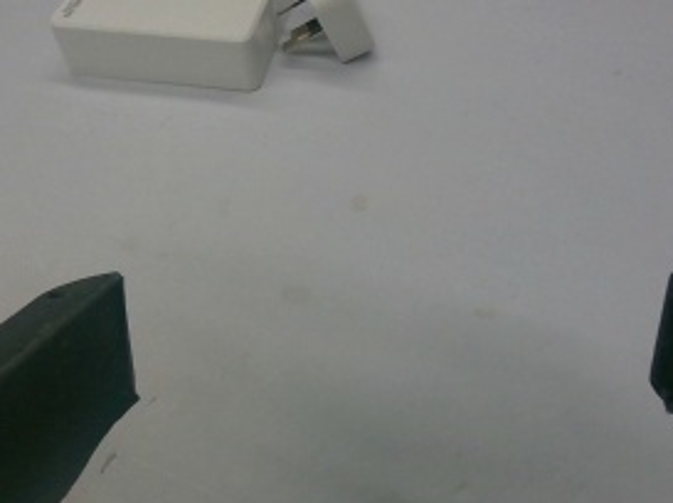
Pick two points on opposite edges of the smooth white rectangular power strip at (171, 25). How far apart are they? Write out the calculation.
Real size ≈ 9.2 cm
Edges: (53, 25), (279, 25)
Apparent size = 279 − 53 = 226 px
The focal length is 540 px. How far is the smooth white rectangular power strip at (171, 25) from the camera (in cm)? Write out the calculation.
Depth = focal length × real size / apparent size = 540 × 9.2 / 226 = 22.0 cm
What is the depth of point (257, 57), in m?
0.22
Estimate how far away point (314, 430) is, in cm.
14.5
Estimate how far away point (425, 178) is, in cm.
19.7
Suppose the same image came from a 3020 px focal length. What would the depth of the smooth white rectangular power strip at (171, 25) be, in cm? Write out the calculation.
Depth = focal length × real size / apparent size = 3020 × 9.2 / 226 = 122.9 cm
